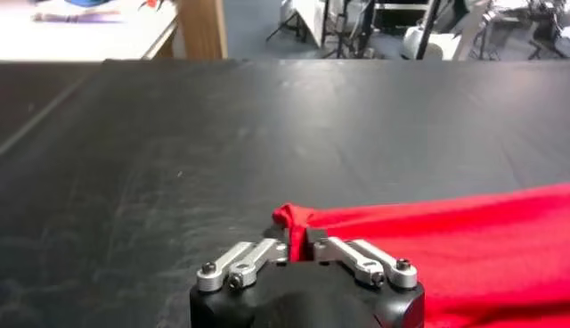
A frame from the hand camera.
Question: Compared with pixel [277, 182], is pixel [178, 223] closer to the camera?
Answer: Yes

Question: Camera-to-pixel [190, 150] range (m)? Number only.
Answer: 0.300

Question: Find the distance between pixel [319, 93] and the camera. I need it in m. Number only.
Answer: 0.403

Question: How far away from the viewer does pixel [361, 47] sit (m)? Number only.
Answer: 2.104

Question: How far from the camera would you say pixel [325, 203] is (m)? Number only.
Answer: 0.246

